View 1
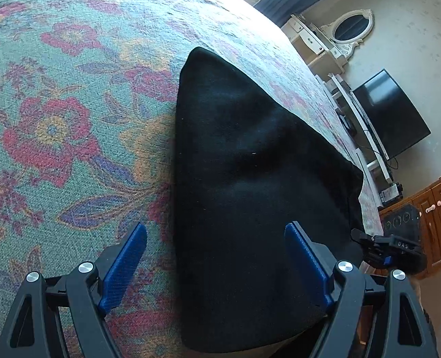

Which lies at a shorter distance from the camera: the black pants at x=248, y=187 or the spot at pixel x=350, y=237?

The black pants at x=248, y=187.

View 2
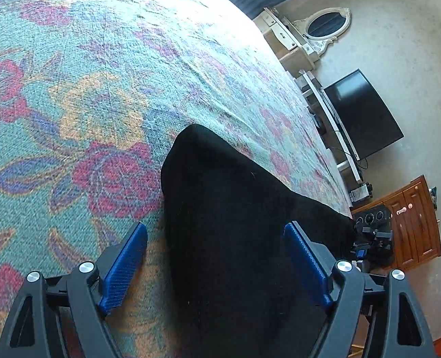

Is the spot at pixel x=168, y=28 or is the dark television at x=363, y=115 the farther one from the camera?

The dark television at x=363, y=115.

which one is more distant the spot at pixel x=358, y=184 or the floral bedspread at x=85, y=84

The spot at pixel x=358, y=184.

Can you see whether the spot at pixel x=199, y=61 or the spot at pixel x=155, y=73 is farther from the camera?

The spot at pixel x=199, y=61.

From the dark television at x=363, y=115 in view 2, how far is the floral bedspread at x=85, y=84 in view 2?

~199 cm.

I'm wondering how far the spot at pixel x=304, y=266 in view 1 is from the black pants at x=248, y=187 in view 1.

~10 cm.

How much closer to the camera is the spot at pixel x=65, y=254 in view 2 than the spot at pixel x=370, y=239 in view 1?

20 cm.

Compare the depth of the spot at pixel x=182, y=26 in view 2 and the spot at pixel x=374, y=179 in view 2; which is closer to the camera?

The spot at pixel x=182, y=26 in view 2.

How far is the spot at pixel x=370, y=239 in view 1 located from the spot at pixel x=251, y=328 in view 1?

~27 cm.

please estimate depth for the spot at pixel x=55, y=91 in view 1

~11 cm.

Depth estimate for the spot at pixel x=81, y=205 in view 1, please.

~10 cm.

